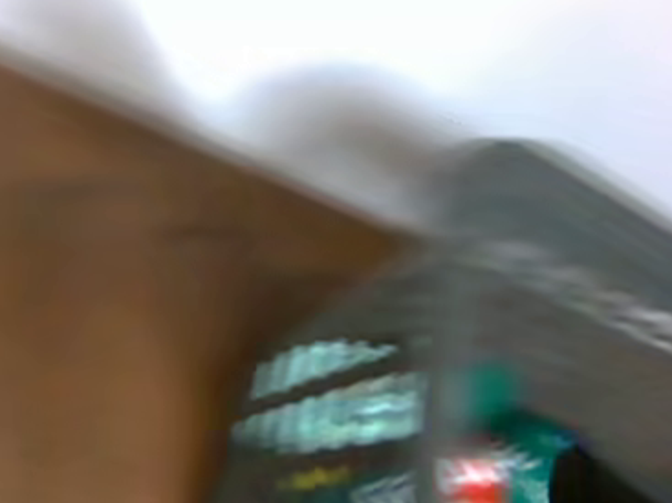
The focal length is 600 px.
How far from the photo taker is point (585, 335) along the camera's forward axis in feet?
1.318

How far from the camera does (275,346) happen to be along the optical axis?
0.479 metres

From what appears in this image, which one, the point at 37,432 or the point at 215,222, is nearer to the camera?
the point at 37,432

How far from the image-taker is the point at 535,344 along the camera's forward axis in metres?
0.422

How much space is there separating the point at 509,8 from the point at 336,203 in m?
0.238

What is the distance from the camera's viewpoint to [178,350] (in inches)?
17.00

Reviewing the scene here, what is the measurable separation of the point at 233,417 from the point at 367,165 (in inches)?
9.98

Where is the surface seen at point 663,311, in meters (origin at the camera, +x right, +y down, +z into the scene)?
(0.191, 0.036, 0.375)

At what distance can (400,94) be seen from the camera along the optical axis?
0.461m

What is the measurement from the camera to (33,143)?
41.8 cm

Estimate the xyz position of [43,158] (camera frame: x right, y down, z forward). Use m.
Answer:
(-0.218, -0.070, 0.419)

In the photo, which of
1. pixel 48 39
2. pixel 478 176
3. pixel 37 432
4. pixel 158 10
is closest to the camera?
pixel 478 176

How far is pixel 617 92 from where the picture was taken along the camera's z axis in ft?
1.466

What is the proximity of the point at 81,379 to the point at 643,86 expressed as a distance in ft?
1.430

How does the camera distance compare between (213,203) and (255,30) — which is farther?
(213,203)

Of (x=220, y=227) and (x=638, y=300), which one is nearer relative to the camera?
(x=638, y=300)

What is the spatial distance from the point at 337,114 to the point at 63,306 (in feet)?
0.847

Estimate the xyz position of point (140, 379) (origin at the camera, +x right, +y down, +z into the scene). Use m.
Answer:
(-0.140, 0.091, 0.408)

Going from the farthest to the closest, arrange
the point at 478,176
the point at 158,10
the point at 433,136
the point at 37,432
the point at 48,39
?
the point at 433,136
the point at 48,39
the point at 158,10
the point at 37,432
the point at 478,176

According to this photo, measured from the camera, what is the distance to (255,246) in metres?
0.502

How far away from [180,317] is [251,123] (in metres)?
0.176

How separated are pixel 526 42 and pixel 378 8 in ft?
0.333

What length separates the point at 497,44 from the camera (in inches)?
16.28
